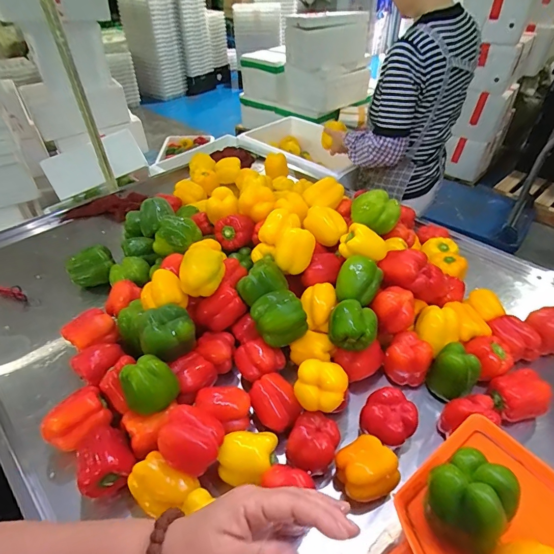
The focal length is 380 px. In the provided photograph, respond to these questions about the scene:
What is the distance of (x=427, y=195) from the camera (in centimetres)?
135.1

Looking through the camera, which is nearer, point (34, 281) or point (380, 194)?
point (380, 194)

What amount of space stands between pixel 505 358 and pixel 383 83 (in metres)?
0.814

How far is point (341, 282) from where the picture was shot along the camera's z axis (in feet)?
2.361

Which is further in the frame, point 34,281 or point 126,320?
point 34,281

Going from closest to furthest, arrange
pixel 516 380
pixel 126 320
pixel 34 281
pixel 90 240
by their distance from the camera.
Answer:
pixel 516 380 < pixel 126 320 < pixel 34 281 < pixel 90 240

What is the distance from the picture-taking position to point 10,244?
1.150m

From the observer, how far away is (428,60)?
0.998 meters

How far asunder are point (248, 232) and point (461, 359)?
0.515 meters

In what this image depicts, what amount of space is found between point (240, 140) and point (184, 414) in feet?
4.219

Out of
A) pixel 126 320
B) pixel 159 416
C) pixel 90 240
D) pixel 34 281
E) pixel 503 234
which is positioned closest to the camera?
pixel 159 416

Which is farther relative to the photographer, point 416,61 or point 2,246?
point 2,246

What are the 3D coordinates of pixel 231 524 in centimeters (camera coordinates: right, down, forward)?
(-3.3, 17.7, 27.0)

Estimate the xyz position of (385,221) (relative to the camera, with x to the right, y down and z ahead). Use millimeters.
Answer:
(231, -118, 804)

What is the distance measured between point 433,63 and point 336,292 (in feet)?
2.371

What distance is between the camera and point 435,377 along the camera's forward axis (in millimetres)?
677

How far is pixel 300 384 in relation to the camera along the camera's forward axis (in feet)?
1.896

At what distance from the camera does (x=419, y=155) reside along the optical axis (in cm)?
118.1

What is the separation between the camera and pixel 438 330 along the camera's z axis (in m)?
0.717

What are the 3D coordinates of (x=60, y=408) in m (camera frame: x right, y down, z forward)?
(-0.349, 0.212, 0.610)

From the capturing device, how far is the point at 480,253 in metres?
1.037

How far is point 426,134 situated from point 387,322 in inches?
28.85

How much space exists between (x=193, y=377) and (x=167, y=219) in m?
0.372
